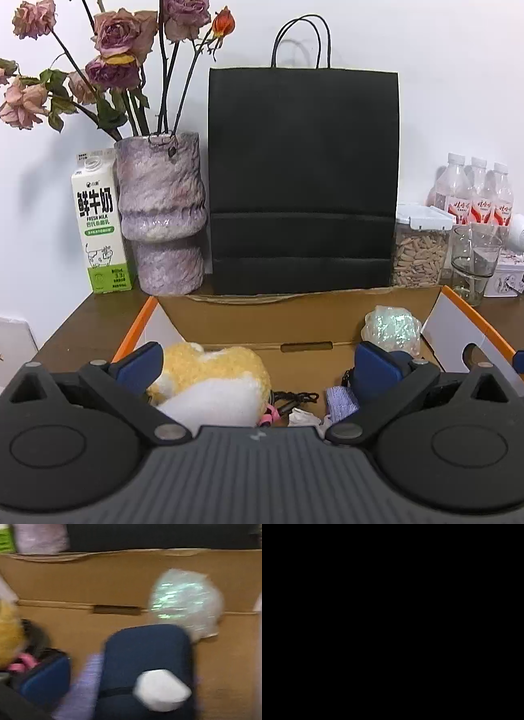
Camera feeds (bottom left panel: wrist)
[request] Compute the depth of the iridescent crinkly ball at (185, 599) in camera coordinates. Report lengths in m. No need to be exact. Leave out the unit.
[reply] 0.25
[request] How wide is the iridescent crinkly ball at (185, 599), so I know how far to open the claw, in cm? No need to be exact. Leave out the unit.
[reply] 6
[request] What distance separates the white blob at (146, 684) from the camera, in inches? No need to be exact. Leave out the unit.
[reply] 7
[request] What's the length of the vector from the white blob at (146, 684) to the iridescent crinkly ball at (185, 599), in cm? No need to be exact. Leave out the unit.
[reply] 8
